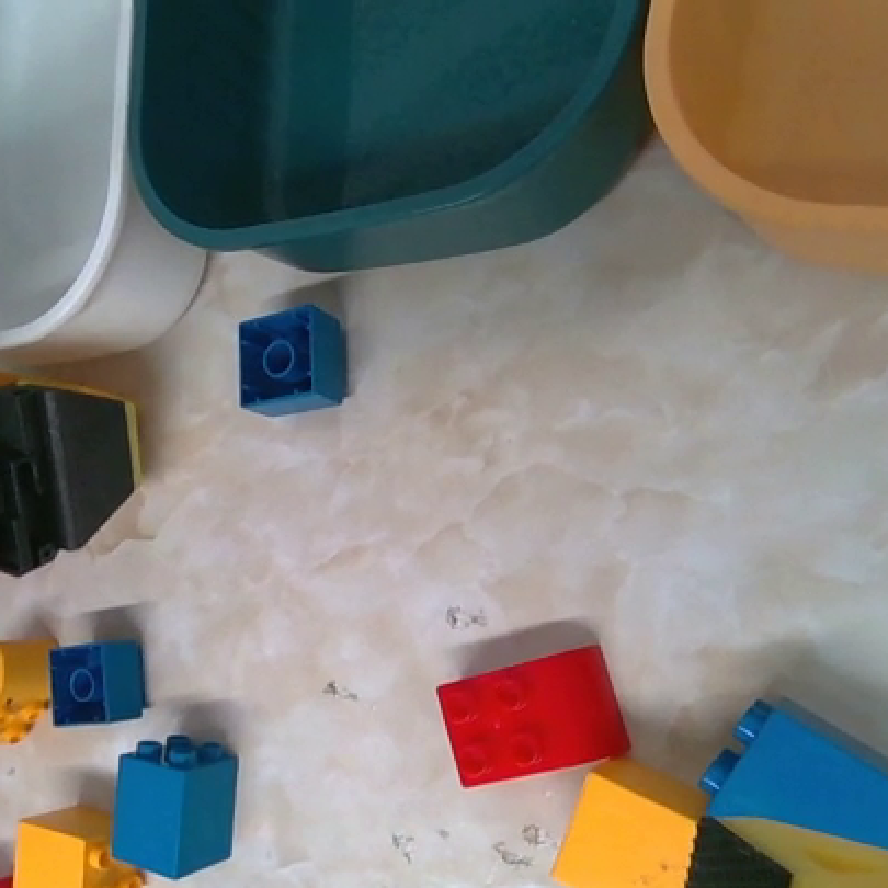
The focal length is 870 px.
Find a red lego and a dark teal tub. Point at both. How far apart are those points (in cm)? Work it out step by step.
Red lego: at (547, 713), depth: about 24.8 cm
Dark teal tub: at (316, 132), depth: about 32.2 cm
Offset in the image plane: about 21.3 cm
Depth offset = 32.2 - 24.8 = 7.4 cm
Distance = sqrt(offset in the image plane^2 + depth offset^2) = sqrt(21.3^2 + 7.4^2) = 22.5 cm
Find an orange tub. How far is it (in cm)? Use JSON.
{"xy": [854, 126], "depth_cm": 22.9}
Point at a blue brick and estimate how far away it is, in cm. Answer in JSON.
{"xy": [799, 772], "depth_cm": 20.2}
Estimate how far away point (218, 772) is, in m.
0.315
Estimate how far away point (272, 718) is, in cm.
31.9
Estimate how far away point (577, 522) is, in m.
0.265
